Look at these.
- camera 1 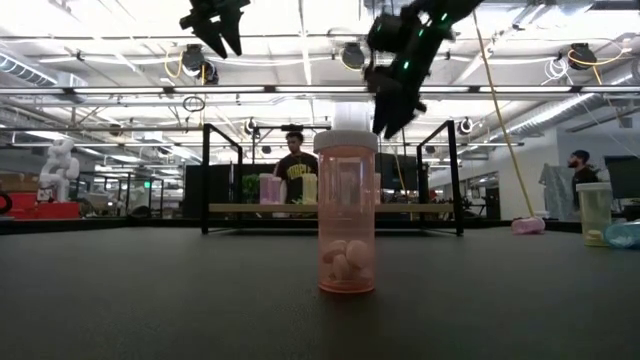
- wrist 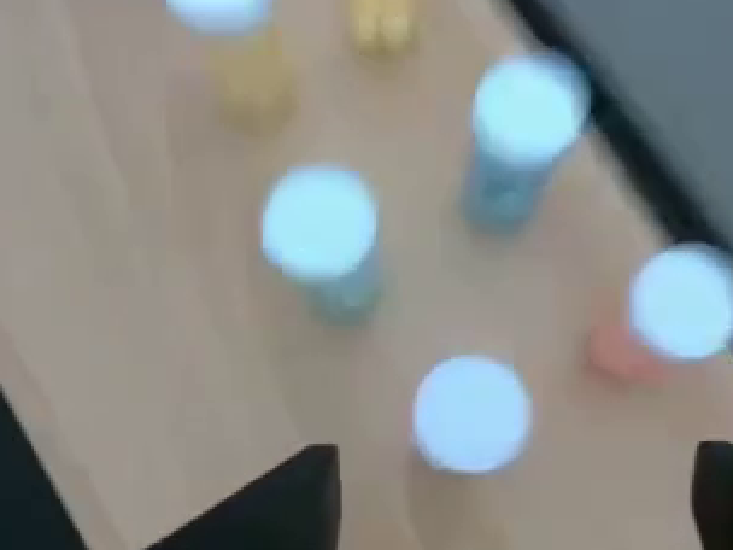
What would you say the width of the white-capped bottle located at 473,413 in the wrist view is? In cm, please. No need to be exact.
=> 3
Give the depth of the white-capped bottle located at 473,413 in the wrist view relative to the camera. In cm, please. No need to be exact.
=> 18
